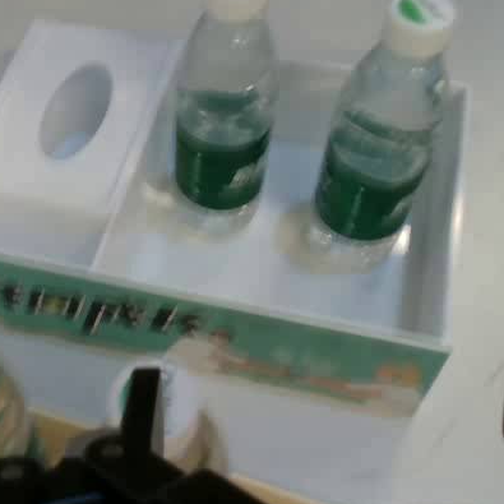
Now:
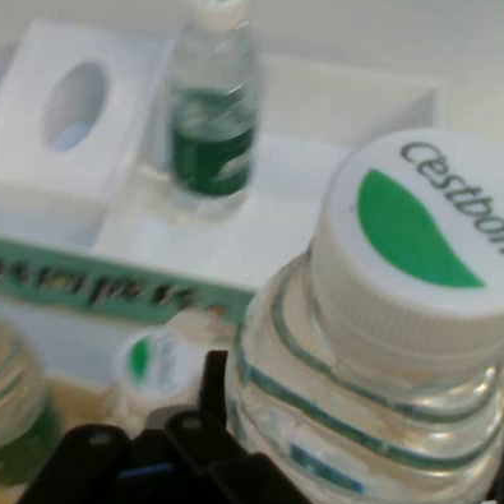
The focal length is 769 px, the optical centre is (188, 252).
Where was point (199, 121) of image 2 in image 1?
[208, 127]
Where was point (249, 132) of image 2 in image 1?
[261, 138]
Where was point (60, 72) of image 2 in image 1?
[56, 77]
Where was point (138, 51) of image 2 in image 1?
[140, 55]
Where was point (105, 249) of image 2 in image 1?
[102, 268]
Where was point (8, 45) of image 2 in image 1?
[3, 52]
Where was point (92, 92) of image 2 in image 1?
[91, 99]
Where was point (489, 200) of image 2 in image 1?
moved
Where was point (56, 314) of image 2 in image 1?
[51, 339]
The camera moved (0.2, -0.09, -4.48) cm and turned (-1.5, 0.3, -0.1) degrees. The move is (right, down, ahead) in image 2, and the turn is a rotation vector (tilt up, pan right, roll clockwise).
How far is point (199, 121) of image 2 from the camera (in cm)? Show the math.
Same point in image 1: (208, 127)
Lens distortion: small
Without the rotation = (208, 127) rotated by (1.5, -0.3, 0.1) degrees = (204, 106)
Shift in y = 106 - 121 = -15 px
Pixels from centre = 106 - 252 = -146 px
Depth = (focal length × move down - pixels from centre × move ahead) / shift = (769 × (-0.09) - (-146) × (-4.48)) / (-15) = (-69.21 - 654.08) / (-15) = -723.29 / (-15) = 48.2 cm
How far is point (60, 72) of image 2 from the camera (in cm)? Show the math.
Same point in image 1: (56, 77)
Lens distortion: small
Without the rotation = (56, 77) rotated by (1.5, -0.3, 0.1) degrees = (51, 55)
Shift in y = 55 - 72 = -17 px
Pixels from centre = 55 - 252 = -197 px
Depth = (focal length × move down - pixels from centre × move ahead) / shift = (769 × (-0.09) - (-197) × (-4.48)) / (-17) = (-69.21 - 882.56) / (-17) = -951.77 / (-17) = 56.0 cm
